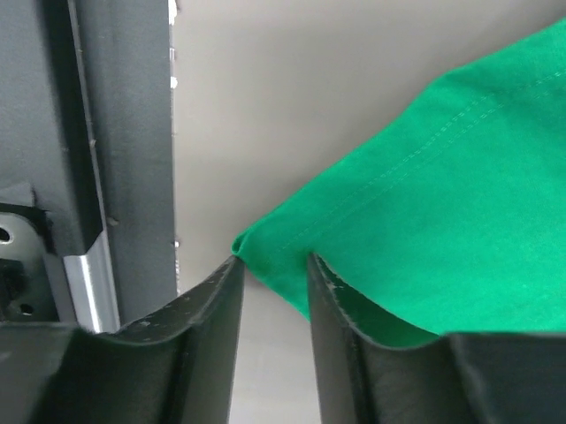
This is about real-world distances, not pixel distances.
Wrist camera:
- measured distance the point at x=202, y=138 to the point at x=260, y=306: 85 millimeters
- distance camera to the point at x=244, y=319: 170 millimeters
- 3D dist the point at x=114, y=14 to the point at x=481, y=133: 128 millimeters
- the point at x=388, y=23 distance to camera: 106 millimeters
